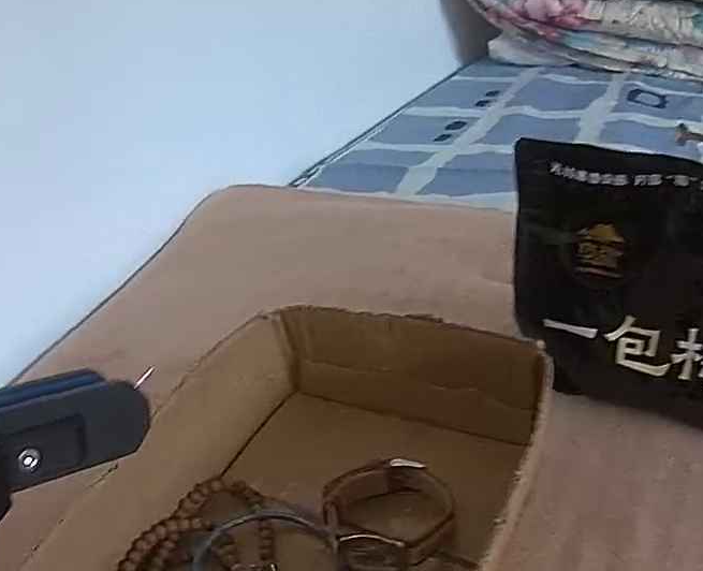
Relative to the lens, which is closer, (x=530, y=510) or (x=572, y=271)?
(x=530, y=510)

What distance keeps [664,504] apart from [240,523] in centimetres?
21.0

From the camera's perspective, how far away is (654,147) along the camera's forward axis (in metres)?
0.69

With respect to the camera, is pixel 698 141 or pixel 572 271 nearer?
pixel 572 271

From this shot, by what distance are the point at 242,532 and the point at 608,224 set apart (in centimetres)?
23.9

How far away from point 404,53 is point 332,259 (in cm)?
56.2

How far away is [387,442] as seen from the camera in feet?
1.14

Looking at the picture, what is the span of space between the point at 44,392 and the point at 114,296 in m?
0.44

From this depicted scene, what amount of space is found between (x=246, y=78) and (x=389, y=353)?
0.45 m

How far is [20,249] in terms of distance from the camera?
49.3 centimetres

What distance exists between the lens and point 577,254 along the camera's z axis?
0.33 meters

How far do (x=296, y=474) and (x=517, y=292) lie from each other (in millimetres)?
154

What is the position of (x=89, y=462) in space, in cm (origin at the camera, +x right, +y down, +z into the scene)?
(-5.9, 3.9, 13.7)

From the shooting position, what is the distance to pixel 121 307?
21.20 inches

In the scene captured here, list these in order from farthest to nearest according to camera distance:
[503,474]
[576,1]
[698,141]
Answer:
1. [576,1]
2. [698,141]
3. [503,474]

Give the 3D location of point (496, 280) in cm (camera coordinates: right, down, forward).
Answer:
(10.6, -0.6, 47.8)

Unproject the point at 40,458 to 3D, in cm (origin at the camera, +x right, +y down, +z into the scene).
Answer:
(-6.6, 3.5, 12.5)

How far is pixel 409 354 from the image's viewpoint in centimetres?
34.8

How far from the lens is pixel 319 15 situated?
79.1cm

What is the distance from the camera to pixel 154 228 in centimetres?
61.4

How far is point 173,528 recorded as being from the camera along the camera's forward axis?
0.982 feet

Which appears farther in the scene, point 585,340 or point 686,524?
point 585,340

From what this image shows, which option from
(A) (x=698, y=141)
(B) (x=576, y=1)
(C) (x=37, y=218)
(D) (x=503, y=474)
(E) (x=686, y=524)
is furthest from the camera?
(B) (x=576, y=1)
